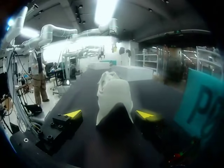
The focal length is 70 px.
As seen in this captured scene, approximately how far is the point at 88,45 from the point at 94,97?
1.659 meters

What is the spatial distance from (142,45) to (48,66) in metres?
6.866

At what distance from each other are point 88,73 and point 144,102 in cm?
87.2

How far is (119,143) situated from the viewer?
113 mm

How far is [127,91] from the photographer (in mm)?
136

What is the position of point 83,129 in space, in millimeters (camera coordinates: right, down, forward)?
(-62, 109, 147)

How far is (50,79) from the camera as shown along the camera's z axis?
227.2cm

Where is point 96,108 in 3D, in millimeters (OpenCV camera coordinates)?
(-46, 79, 238)

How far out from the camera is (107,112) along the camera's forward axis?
0.135m

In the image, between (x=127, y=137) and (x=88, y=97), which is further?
(x=88, y=97)

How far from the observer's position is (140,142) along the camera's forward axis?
109 millimetres

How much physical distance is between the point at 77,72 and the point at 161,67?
13.325 feet

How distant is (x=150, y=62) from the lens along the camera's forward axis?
343.1cm

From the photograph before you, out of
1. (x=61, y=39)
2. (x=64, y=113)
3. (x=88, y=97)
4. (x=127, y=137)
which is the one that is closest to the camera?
(x=127, y=137)

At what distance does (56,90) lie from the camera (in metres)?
2.275

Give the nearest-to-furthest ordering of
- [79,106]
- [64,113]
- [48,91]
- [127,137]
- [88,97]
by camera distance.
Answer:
1. [127,137]
2. [64,113]
3. [79,106]
4. [88,97]
5. [48,91]

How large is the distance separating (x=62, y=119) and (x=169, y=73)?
186.66 inches

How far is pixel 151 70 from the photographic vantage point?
0.604 m

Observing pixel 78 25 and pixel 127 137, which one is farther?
pixel 78 25

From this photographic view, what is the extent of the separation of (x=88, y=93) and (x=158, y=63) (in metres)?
3.585

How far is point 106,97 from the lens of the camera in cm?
13.3

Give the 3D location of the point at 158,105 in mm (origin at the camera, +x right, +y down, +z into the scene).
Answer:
(187, 81, 231)

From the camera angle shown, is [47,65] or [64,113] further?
[47,65]
